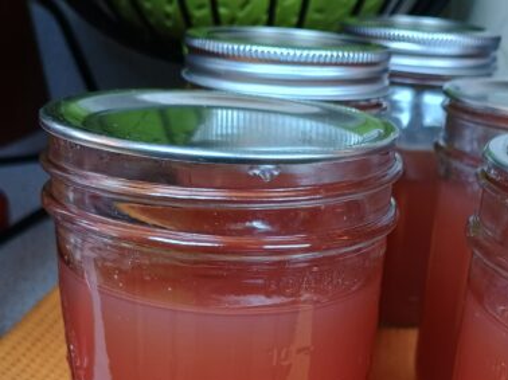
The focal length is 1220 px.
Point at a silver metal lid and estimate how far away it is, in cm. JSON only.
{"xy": [215, 128], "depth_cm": 30.4}
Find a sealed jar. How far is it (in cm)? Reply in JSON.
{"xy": [215, 324], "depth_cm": 28.9}
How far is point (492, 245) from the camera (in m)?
0.29
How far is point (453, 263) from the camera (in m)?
0.40
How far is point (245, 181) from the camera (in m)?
0.28
